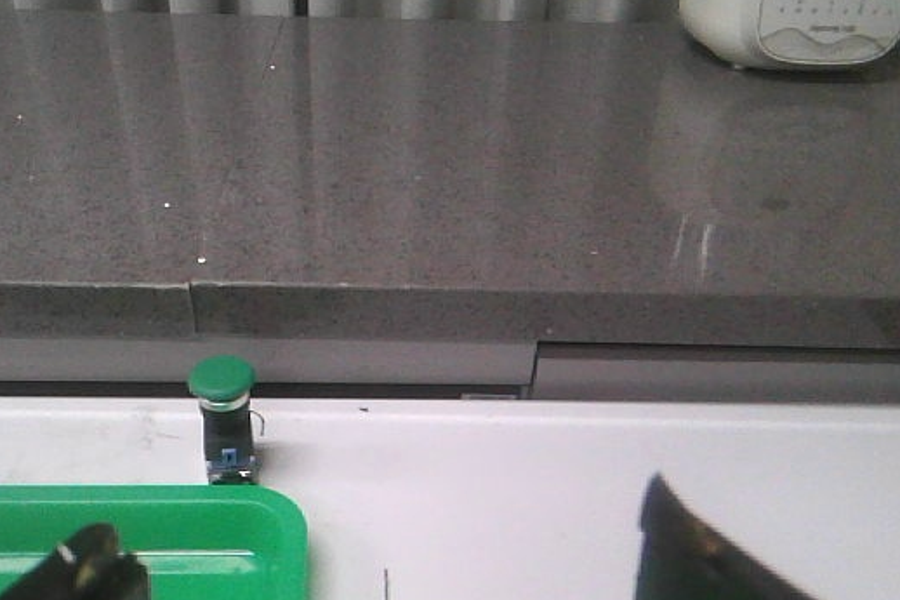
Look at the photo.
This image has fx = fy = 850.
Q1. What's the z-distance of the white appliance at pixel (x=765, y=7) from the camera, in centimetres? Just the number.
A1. 83.3

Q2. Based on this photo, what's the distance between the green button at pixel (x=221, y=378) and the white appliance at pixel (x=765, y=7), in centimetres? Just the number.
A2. 67.3

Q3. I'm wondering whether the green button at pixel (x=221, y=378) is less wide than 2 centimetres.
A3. no

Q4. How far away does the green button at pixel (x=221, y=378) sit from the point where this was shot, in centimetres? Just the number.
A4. 49.1

